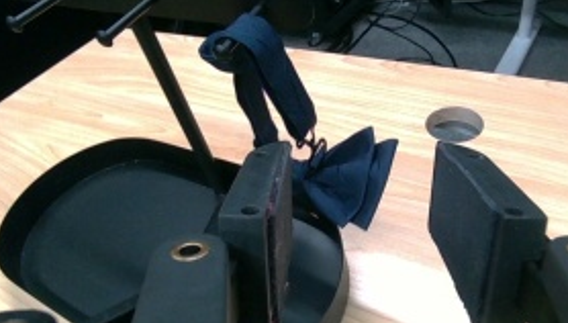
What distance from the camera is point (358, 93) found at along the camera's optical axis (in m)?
0.447

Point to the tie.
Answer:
(344, 180)

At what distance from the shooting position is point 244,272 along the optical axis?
0.076 m

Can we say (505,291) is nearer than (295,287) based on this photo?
Yes

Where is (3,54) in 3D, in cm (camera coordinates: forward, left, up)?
(110.2, 65.4, 25.1)

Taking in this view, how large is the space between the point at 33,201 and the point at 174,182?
12.1 centimetres

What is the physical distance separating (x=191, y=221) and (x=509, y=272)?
31.7cm

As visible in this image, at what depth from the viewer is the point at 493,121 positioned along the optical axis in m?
0.372

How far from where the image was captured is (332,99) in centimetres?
44.9

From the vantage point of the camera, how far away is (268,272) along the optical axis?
0.078 meters

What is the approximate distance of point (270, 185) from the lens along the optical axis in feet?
0.282

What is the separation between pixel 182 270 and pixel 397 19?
1902mm

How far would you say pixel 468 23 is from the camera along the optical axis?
169.7cm

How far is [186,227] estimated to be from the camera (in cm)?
36.4

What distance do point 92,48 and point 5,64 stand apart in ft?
1.927

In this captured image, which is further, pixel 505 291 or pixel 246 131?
pixel 246 131

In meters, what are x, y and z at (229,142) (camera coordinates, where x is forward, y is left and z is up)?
(0.436, 0.051, 0.019)

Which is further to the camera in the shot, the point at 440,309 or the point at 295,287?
the point at 295,287
